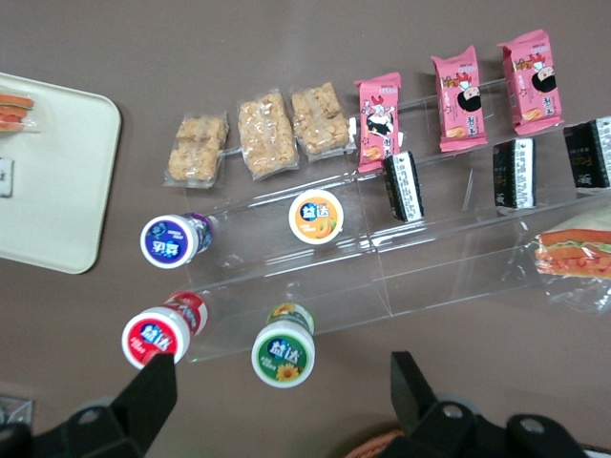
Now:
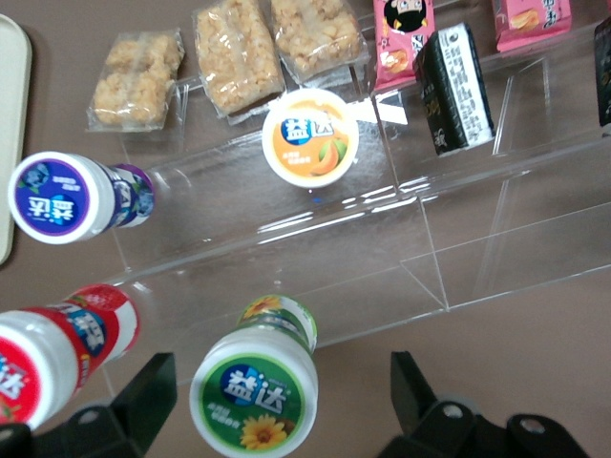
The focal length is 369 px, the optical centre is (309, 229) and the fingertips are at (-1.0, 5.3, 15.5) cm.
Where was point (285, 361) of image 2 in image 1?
[299, 338]
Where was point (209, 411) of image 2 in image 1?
[261, 361]
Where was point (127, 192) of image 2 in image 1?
[201, 235]
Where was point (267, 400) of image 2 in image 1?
[290, 356]
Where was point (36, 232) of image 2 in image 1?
[155, 261]
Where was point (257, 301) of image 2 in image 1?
[280, 306]
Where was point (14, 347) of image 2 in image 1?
[166, 325]
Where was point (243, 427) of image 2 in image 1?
[277, 369]
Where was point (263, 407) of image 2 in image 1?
[288, 360]
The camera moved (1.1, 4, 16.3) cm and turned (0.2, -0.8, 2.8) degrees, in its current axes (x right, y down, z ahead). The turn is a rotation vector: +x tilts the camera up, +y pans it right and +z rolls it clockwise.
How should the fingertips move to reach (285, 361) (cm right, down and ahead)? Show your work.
In image 1: (299, 338)
Lens distortion: small, but the point shifts too little to triangulate reliably
Depth ≈ 15.2 cm
Right of the camera = (x - centre x) × depth / focal length = (285 - 309) × 15.2 / 369 = -1.0 cm
Down from the camera = (y - centre y) × depth / focal length = (361 - 229) × 15.2 / 369 = 5.4 cm
Offset = (right, down, depth) - fingertips = (-1.0, 5.4, 15.2) - (-1.0, 5.3, 15.5) = (0.0, 0.1, -0.3) cm
Between the fingers? yes
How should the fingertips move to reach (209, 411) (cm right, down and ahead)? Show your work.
In image 1: (261, 361)
Lens distortion: small
With the camera's turn undone = (261, 361) rotated by (-0.2, 0.8, -2.8) degrees = (273, 364)
Parallax in x = 273 - 209 = 64 px
Pixels from centre = 273 - 309 = -36 px
Depth = (focal length × move right - pixels from centre × move ahead) / parallax = (369 × 1.1 - (-36) × 16.3) / 64 = (405.9 - (-586.8)) / 64 = 992.7 / 64 = 15.5 cm
Right of the camera = (x - centre x) × depth / focal length = (209 - 309) × 15.5 / 369 = -4.2 cm
Down from the camera = (y - centre y) × depth / focal length = (411 - 229) × 15.5 / 369 = 7.6 cm
Offset = (right, down, depth) - fingertips = (-4.2, 7.6, 15.5) - (-1.0, 5.3, 15.5) = (-3.2, 2.3, 0.0) cm
Between the fingers? no
